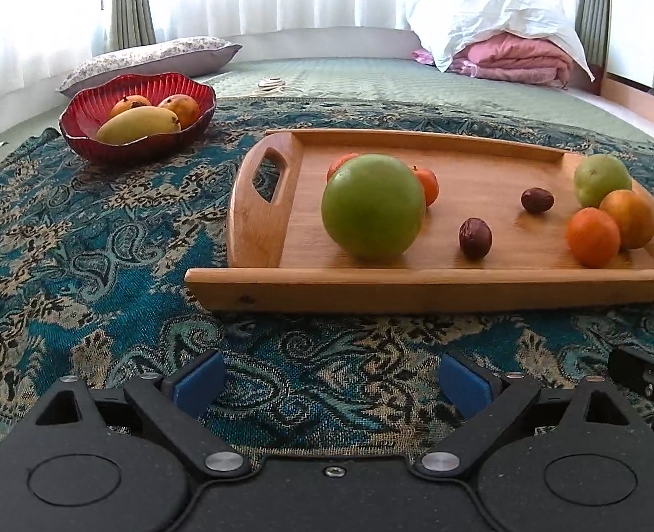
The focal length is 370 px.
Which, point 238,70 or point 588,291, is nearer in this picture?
point 588,291

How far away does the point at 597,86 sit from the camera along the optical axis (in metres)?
1.270

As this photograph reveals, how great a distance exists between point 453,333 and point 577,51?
5.175 ft

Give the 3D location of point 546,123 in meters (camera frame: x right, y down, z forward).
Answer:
(0.418, -0.272, 0.577)

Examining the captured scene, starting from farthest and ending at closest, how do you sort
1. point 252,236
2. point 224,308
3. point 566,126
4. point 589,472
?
point 566,126 > point 252,236 > point 224,308 > point 589,472

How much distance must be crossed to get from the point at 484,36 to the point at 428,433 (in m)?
1.417

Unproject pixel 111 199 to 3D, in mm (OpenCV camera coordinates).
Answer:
(-209, -64, 311)

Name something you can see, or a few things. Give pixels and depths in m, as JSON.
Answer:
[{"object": "red bowl", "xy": [139, 144], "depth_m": 0.357}, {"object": "wooden tray", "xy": [258, 221], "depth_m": 0.220}, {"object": "pillow", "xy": [149, 60], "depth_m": 1.020}, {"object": "large green fruit", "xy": [372, 206], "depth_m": 0.183}, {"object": "smaller green fruit", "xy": [602, 180], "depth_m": 0.236}]

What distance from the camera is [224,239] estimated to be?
0.238 meters

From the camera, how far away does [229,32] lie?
139.7 cm

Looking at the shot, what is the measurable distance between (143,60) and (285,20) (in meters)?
0.686

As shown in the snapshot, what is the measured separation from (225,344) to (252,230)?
2.75 inches

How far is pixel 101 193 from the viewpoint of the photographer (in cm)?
32.4

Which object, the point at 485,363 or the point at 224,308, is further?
the point at 224,308

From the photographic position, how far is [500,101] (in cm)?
75.6

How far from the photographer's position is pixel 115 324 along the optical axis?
0.172 meters

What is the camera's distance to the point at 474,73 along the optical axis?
1.123m

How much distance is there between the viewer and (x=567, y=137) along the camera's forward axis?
0.485m
